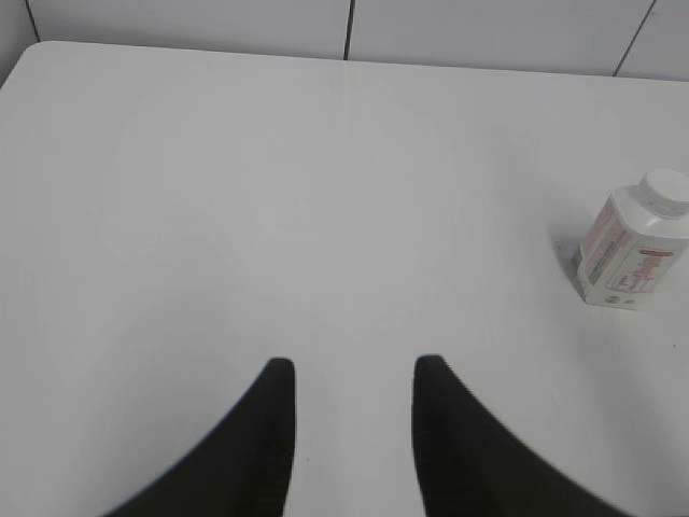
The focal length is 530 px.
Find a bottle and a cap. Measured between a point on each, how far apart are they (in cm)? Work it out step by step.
Bottle: pixel (637, 237), depth ≈ 34.1 cm
Cap: pixel (663, 187), depth ≈ 34.0 cm
Offset in the image plane ≈ 3.5 cm
Depth offset = 34.1 − 34.0 = 0.1 cm
Straight-line distance = √(offset in the image plane² + depth offset²) = √(3.5² + 0.1²) = 3.5 cm
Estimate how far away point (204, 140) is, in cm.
48.7
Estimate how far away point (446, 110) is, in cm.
55.3
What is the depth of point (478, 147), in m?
0.514
